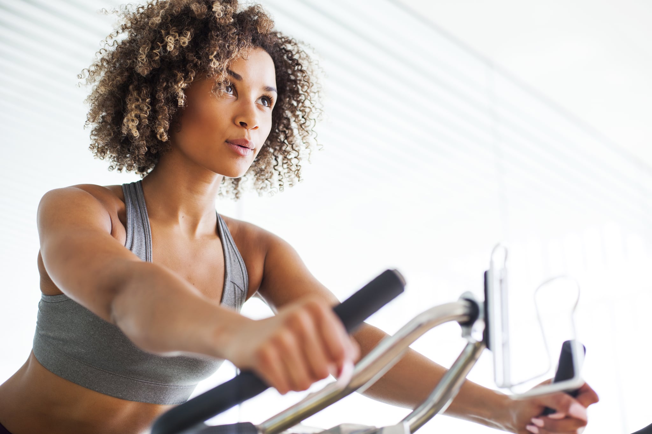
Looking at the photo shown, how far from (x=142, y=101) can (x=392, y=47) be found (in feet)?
8.17

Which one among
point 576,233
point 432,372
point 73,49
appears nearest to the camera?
point 432,372

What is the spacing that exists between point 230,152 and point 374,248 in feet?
10.2

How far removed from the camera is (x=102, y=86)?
140 cm

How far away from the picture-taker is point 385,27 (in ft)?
11.2

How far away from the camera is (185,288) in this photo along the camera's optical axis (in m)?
0.57

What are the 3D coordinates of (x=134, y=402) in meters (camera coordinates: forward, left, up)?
(1.12, 0.40, -0.39)

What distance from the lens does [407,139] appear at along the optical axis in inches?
154

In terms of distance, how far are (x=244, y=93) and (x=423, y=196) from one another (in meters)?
3.10

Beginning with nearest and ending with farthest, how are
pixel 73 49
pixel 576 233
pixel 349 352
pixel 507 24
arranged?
pixel 349 352
pixel 73 49
pixel 507 24
pixel 576 233

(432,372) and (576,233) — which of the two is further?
(576,233)

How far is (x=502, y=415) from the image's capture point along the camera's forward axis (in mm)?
935

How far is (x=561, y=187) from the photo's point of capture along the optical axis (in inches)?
186

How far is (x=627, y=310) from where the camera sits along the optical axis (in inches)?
205

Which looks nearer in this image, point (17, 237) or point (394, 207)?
point (17, 237)

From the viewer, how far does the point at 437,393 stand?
74cm

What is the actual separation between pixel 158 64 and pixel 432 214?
327cm

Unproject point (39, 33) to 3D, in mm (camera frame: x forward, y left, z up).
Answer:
(2623, 1416, 905)

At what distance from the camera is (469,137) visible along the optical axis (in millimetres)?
4102

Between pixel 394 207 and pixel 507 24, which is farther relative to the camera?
pixel 394 207

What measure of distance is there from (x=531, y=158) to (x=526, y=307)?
1532 millimetres

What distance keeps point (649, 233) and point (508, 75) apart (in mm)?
2660

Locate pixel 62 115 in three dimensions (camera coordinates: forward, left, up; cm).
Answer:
(289, 144, 55)
